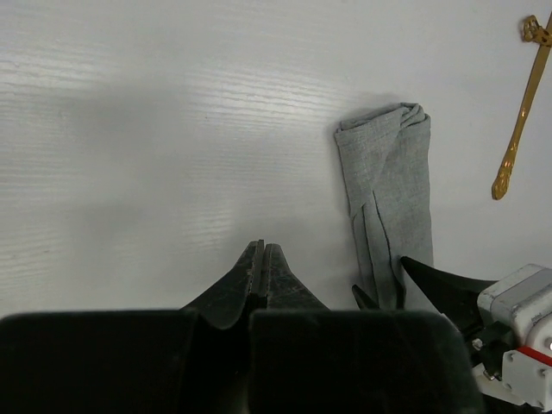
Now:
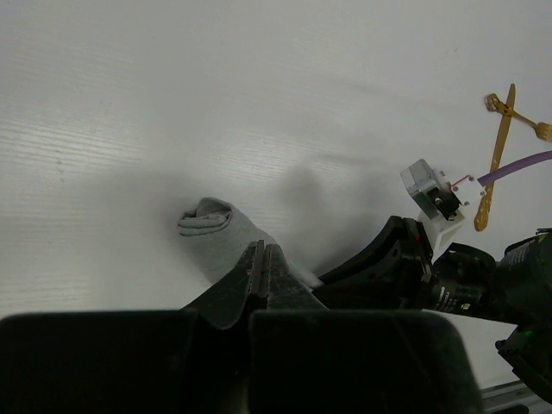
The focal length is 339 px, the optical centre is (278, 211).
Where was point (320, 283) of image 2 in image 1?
hidden
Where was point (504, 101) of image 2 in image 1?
[543, 25]
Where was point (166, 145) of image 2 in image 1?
[46, 141]
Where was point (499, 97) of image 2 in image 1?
[539, 21]
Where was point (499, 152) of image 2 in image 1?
[530, 97]
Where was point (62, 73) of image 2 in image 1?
out of view
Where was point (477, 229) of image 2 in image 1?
[494, 198]
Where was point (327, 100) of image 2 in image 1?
[298, 45]
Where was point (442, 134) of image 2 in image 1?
[460, 80]
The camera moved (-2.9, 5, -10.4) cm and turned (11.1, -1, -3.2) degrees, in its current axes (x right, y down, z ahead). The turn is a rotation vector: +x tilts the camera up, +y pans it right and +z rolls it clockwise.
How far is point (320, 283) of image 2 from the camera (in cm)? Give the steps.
In image 1: hidden, so can't triangulate
Depth ≈ 34.9 cm
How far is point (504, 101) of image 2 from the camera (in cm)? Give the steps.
In image 1: (543, 25)
Lens distortion: small
With the camera's turn undone = (543, 25) rotated by (-11.1, 1, 3.2) degrees = (539, 115)
Shift in x = 539 − 504 = 35 px
Pixels from centre = 539 − 278 = 261 px
Depth = (focal length × move right − pixels from centre × move ahead) / shift = (339 × (-2.9) − 261 × (-10.4)) / 35 = (-983.1 − (-2714.4)) / 35 = 1731.3 / 35 = 49.5 cm
